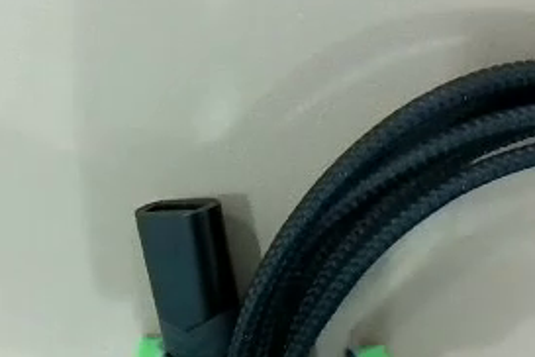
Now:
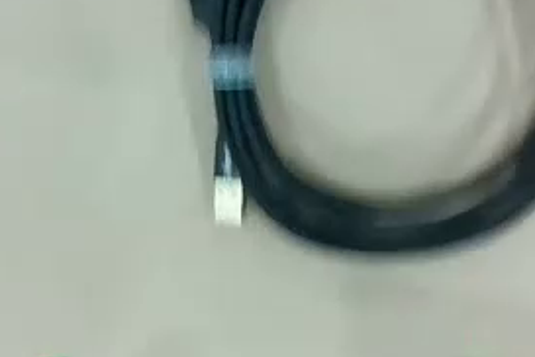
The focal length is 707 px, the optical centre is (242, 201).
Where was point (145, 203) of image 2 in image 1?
out of view
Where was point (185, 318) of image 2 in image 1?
out of view
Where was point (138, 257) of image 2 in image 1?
out of view
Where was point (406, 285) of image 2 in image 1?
out of view
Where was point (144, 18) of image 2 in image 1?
out of view
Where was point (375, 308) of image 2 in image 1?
out of view
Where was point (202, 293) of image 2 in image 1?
out of view
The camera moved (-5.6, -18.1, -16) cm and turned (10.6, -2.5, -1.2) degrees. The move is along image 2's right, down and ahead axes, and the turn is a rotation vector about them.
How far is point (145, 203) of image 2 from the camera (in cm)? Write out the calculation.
Same point in image 1: out of view, so can't triangulate
Depth ≈ 27.9 cm
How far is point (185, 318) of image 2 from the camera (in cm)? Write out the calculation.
Same point in image 1: out of view, so can't triangulate
Depth ≈ 28.4 cm
